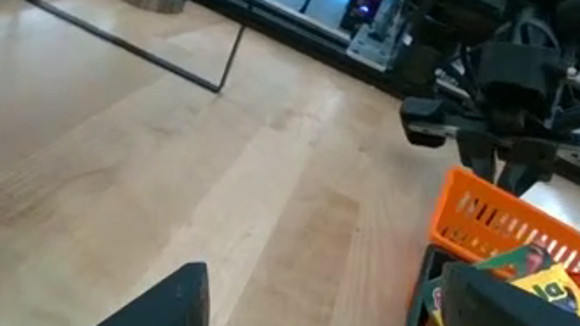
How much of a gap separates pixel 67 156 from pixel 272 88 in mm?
256

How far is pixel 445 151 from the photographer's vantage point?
0.584 m

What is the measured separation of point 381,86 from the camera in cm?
67.9

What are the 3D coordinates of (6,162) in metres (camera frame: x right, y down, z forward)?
(-0.154, 0.000, 0.301)

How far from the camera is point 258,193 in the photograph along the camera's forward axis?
374mm

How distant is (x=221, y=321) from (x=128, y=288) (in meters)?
0.046

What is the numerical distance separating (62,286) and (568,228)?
1.023 ft

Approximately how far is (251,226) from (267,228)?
1.1 cm

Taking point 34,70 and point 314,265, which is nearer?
point 314,265

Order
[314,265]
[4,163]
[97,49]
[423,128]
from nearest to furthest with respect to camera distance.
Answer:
[4,163] → [314,265] → [97,49] → [423,128]

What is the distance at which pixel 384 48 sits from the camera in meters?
0.740

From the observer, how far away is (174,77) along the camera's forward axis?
478 mm

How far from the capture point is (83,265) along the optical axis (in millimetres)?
260

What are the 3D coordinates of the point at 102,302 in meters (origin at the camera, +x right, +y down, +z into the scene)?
(-0.083, 0.062, 0.247)

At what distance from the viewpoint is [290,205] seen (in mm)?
377

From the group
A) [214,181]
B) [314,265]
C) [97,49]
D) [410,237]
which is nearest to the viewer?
[314,265]

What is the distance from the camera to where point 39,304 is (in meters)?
0.232

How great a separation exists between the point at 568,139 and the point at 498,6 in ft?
0.521

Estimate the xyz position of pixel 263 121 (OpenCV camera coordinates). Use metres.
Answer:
(-0.023, -0.034, 0.476)

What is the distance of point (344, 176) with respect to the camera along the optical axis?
1.466 feet

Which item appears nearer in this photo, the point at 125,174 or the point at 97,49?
the point at 125,174

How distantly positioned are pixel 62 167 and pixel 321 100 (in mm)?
306

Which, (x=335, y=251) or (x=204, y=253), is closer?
(x=204, y=253)
